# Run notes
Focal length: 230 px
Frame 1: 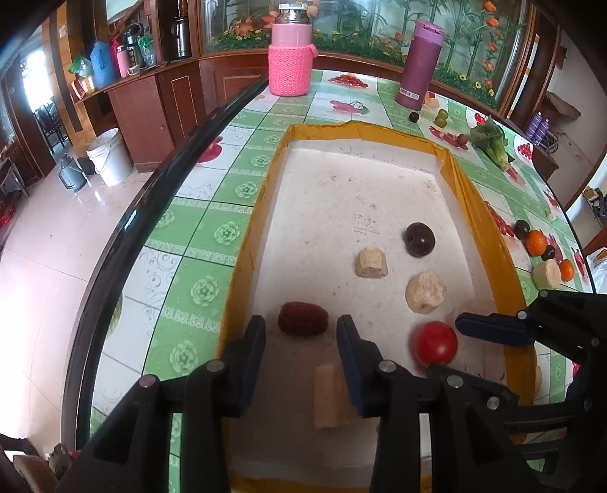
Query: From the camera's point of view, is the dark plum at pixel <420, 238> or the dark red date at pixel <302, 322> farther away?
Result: the dark plum
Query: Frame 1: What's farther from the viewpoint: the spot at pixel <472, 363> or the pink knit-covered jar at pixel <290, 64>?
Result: the pink knit-covered jar at pixel <290, 64>
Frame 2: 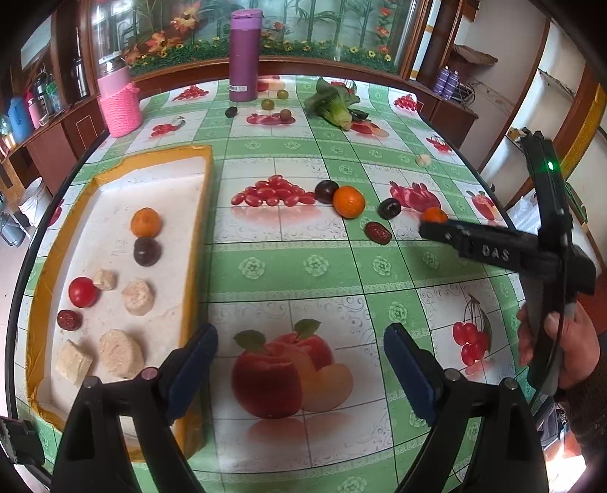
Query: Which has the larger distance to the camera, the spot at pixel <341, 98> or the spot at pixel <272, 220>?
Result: the spot at pixel <341, 98>
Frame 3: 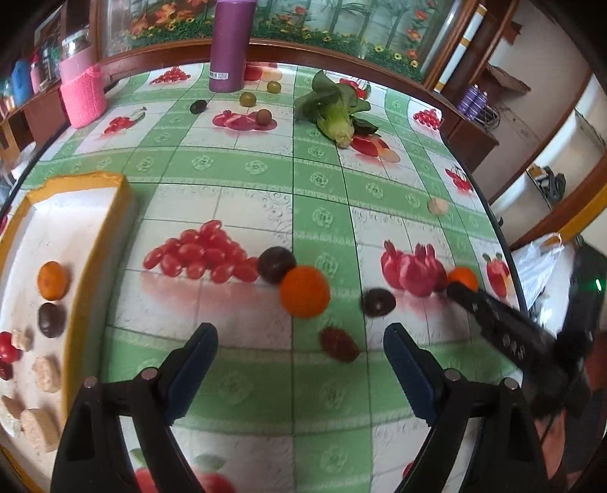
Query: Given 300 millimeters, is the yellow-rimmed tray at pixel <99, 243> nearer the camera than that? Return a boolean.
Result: true
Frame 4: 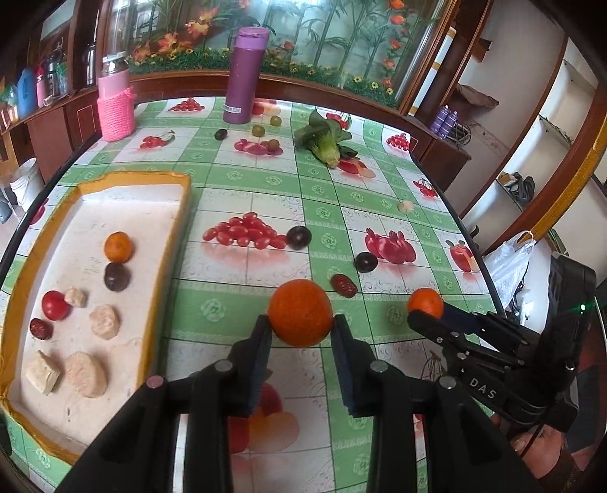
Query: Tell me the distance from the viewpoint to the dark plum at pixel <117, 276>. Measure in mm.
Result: 164 millimeters
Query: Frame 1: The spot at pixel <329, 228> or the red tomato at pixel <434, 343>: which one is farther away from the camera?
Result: the spot at pixel <329, 228>
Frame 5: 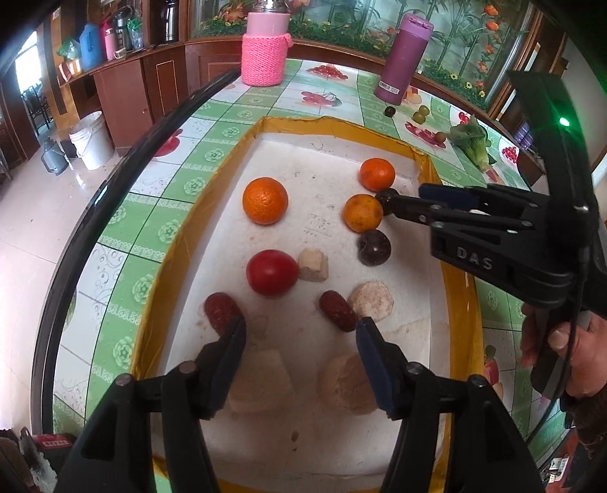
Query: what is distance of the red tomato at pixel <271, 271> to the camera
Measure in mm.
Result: 134 millimeters
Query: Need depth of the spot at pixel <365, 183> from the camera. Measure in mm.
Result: 209 millimeters
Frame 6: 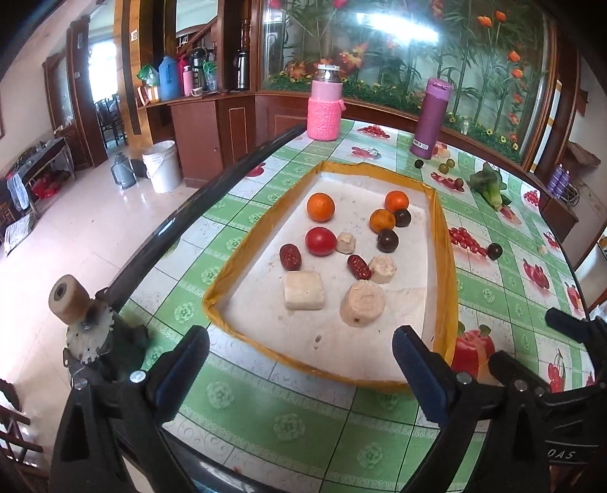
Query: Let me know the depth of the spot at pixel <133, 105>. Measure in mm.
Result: 1258 millimeters
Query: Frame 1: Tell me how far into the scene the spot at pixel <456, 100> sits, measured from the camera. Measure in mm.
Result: 812 millimeters
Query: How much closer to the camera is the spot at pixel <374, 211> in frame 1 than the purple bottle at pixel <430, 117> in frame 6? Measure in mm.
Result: 214 millimeters
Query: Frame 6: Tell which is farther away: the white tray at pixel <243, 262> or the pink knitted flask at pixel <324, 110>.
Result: the pink knitted flask
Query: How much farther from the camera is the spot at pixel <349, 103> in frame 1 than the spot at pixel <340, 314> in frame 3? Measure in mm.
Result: 168 millimeters
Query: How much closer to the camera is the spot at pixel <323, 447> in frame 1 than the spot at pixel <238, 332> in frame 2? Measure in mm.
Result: 68 millimeters
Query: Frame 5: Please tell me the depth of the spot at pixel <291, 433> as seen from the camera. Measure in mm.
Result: 111 millimeters
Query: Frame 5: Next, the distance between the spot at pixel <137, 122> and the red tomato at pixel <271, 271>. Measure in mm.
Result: 1524 millimeters
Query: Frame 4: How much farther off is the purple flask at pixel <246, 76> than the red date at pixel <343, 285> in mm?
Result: 101 millimeters
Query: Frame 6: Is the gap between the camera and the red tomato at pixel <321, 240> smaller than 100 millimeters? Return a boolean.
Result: false
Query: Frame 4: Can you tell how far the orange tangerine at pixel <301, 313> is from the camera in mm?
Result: 104 millimeters
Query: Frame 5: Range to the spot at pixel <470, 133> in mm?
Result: 297 millimeters
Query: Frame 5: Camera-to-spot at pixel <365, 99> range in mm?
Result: 355 millimeters
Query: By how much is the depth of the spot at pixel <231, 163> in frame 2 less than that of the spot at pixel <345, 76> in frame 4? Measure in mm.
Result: 705 millimeters
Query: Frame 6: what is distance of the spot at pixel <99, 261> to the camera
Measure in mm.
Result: 1139 millimeters
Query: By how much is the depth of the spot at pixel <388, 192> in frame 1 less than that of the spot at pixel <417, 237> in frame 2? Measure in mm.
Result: 36 millimeters
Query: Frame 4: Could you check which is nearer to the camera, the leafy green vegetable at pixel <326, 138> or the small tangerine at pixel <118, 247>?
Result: the small tangerine
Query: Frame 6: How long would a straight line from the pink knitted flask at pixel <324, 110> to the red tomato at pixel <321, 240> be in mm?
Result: 362 millimeters
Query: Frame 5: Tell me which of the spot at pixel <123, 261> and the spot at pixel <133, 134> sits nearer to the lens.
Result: the spot at pixel <123, 261>
